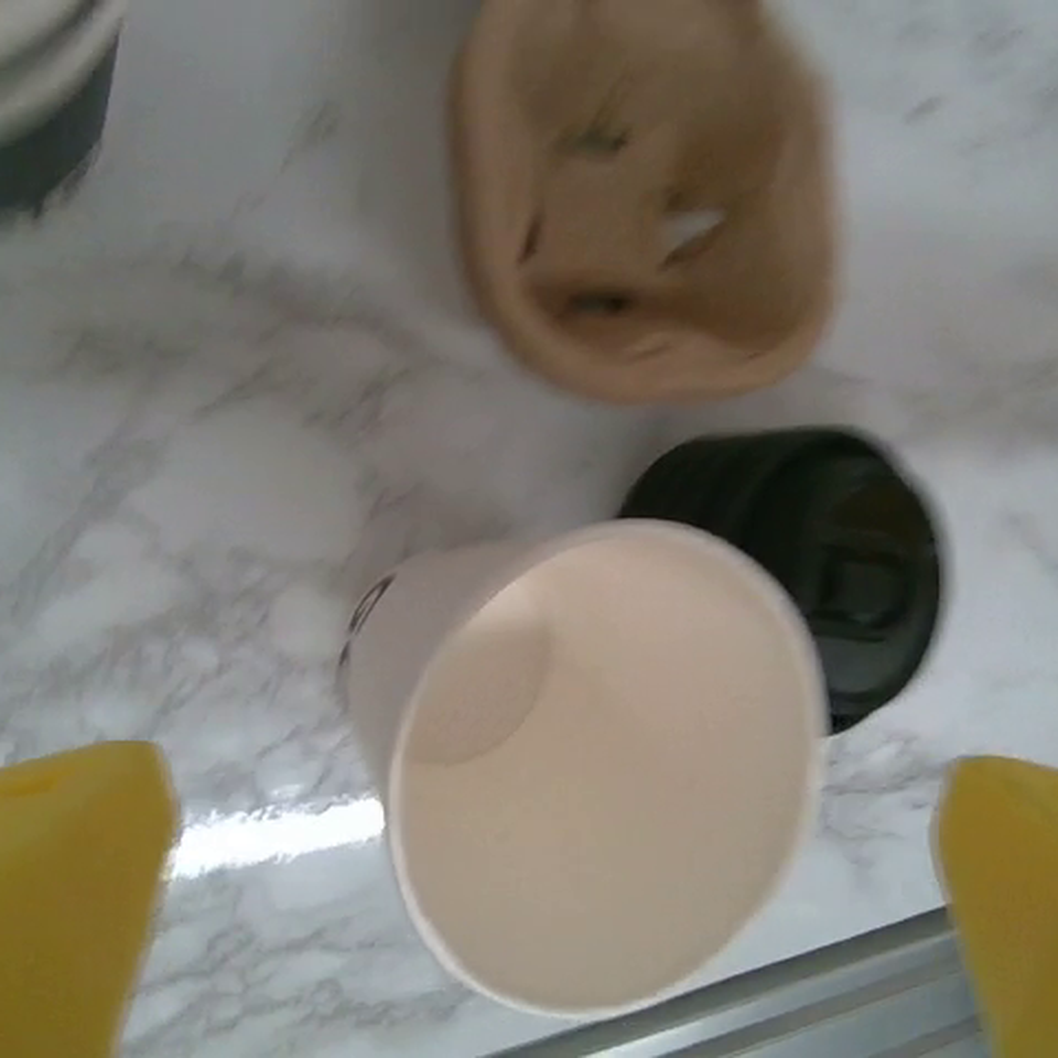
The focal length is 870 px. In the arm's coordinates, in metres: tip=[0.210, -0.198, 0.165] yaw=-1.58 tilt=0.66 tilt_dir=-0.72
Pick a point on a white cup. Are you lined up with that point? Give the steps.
White cup: at (587, 710)
Where the gripper would land if it went straight down: (302, 612)
Offset right in the image ≈ 0.073 m
Offset up in the image ≈ -0.027 m
Image right, in the arm's axes = (cos(yaw), sin(yaw)) = (cos(-1.58), sin(-1.58)) = (-0.009, -1.000)
Image up, in the arm's axes = (-sin(yaw), cos(yaw)) = (1.000, -0.009)
Move = offset right * image right + offset up * image up = 0.073 * (-0.009, -1.000) + (-0.027) * (1.000, -0.009) = (-0.028, -0.073) m
Target = tip + move = (0.210, -0.198) + (-0.028, -0.073) = (0.182, -0.271) m
Length of the move = sqrt((-0.028)^2 + (-0.073)^2) = 0.078 m
Lined up (within 0.02 m)? 0.078 >= 0.02, so no
